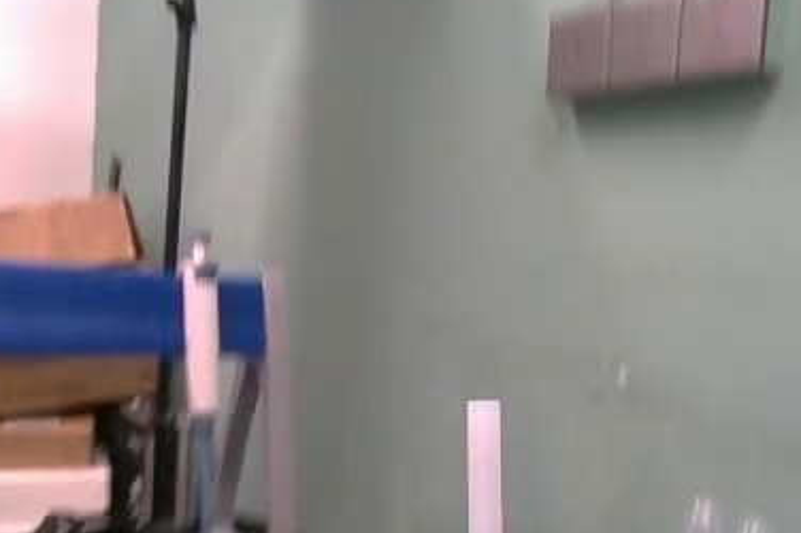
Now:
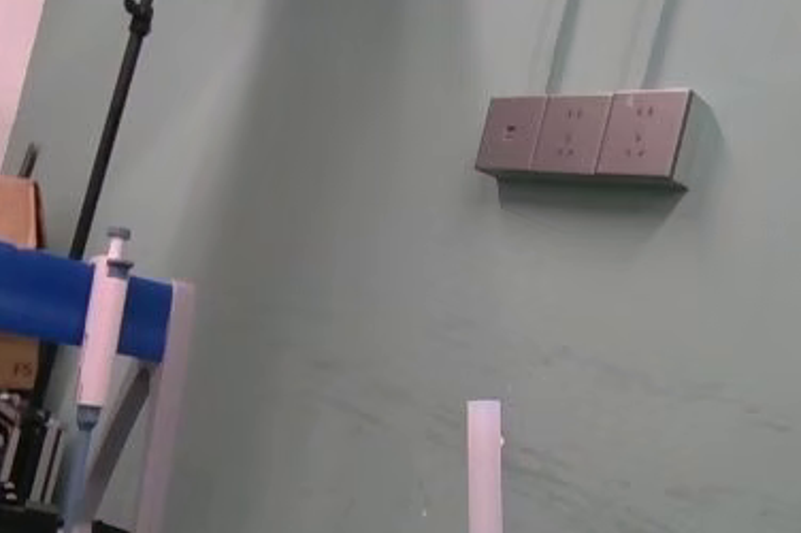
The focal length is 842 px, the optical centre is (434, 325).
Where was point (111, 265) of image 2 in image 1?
[197, 273]
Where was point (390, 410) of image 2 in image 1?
[502, 360]
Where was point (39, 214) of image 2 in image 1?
[132, 223]
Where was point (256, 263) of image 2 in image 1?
[344, 234]
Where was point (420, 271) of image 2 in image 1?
[508, 214]
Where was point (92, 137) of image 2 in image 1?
[167, 138]
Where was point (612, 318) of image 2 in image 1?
[719, 229]
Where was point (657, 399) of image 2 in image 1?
[782, 307]
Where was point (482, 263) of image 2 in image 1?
[571, 194]
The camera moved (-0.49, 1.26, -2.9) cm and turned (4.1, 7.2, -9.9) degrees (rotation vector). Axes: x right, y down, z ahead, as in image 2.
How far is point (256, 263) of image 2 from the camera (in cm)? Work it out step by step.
Match in image 1: (344, 234)
Lens distortion: small
With the camera's turn undone = (344, 234) rotated by (-4.1, -7.2, 9.9) degrees = (248, 270)
Parallax in x = 248 − 256 = -8 px, too small to triangulate
Depth by eye ≈ 134.2 cm
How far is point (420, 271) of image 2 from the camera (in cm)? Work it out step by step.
Match in image 1: (508, 214)
Lens distortion: small
With the camera's turn undone = (508, 214) rotated by (-4.1, -7.2, 9.9) degrees = (415, 280)
Parallax in y = 280 − 271 = 9 px, too small to triangulate
Depth by eye ≈ 106.0 cm
